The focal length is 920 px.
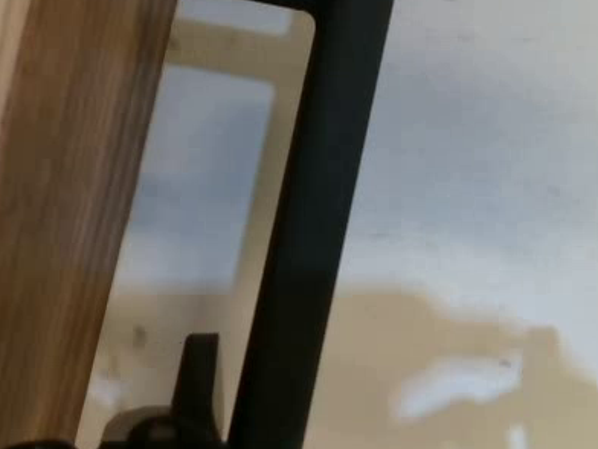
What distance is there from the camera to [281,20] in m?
0.266

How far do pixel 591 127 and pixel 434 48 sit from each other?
48 mm

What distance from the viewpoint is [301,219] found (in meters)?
0.167

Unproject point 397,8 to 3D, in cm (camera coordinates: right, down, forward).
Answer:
(2.8, -6.2, 26.6)

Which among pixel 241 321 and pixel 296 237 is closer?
pixel 296 237

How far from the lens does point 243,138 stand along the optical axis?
0.857 feet

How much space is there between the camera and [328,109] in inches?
6.58

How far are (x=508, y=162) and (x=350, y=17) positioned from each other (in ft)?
0.347

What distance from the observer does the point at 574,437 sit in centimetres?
25.0

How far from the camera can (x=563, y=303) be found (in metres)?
0.254

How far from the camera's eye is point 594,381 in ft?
0.825

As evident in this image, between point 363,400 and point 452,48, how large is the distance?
10.2cm

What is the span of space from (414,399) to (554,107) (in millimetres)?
90

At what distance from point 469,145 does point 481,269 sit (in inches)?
1.36

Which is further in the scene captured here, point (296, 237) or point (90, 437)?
point (90, 437)

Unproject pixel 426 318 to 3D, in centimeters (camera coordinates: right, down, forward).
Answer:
(3.5, 2.6, 25.4)

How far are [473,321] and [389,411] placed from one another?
0.109 feet

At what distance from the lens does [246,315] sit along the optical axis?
25.5 centimetres

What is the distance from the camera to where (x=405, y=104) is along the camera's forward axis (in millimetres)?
262

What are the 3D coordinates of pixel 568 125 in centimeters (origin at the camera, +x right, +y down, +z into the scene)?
(7.5, -2.7, 26.1)
